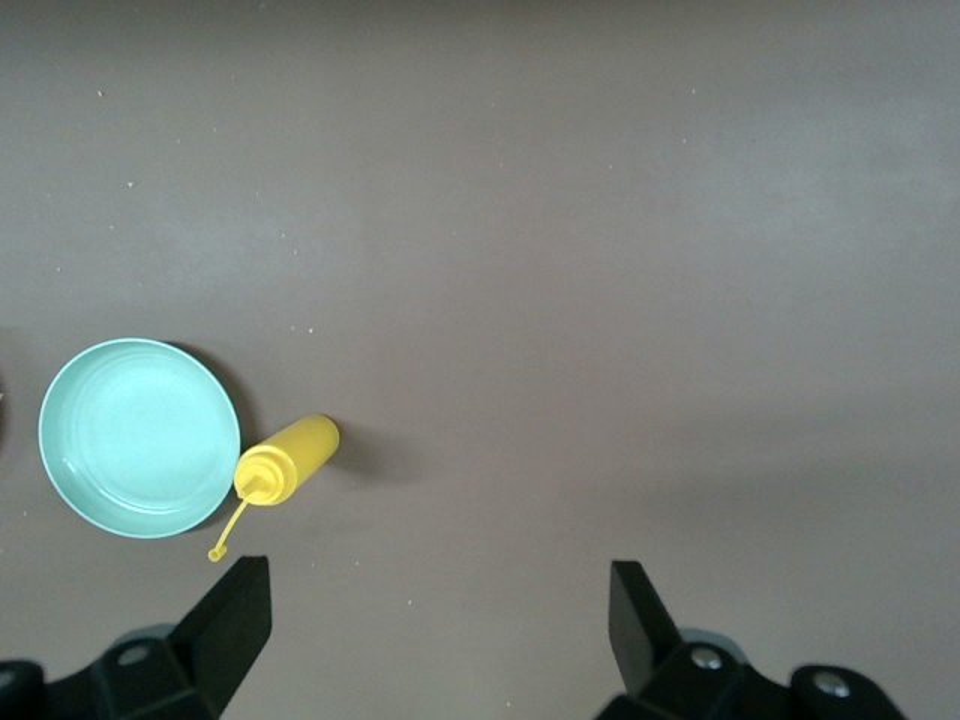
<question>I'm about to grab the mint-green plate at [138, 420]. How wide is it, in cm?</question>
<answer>It measures about 19.6 centimetres.</answer>
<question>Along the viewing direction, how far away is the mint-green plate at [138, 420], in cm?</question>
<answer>The camera is 57.7 centimetres from the mint-green plate at [138, 420].</answer>
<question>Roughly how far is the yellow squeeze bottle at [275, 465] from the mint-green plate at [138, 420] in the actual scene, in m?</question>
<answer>~0.241 metres</answer>
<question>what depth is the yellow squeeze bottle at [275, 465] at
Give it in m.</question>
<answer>It's roughly 0.431 metres from the lens.</answer>
